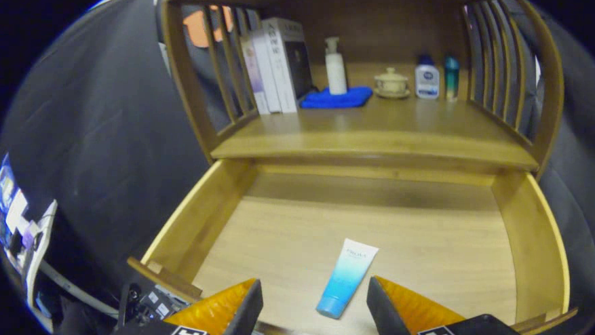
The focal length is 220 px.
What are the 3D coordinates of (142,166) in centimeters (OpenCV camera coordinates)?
(-83.2, -4.2, 95.3)

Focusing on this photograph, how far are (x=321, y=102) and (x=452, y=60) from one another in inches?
14.14

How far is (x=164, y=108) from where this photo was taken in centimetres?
98.9

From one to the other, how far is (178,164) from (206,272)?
3.351 ft

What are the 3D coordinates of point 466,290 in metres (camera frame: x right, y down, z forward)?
(0.216, 0.174, 0.170)

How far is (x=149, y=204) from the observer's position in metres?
1.026

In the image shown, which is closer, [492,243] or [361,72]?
[492,243]

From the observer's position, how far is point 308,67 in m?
0.524

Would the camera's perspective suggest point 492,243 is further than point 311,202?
No

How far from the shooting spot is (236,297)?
0.341ft

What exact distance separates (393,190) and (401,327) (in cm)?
32.8

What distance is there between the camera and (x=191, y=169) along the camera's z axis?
1.198 metres

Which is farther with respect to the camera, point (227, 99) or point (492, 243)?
point (227, 99)

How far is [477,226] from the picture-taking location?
0.813ft

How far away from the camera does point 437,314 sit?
0.214ft

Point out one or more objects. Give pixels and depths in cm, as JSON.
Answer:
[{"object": "countertop", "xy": [381, 131], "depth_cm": 31.7}, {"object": "small lidded cup", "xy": [391, 82], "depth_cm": 43.6}, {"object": "white pump bottle", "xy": [336, 68], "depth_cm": 48.1}, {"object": "wooden drawer", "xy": [190, 216], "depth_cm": 29.7}, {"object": "blue cloth", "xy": [330, 101], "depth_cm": 46.6}]

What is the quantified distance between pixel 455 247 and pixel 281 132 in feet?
1.178

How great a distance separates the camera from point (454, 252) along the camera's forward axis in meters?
0.227
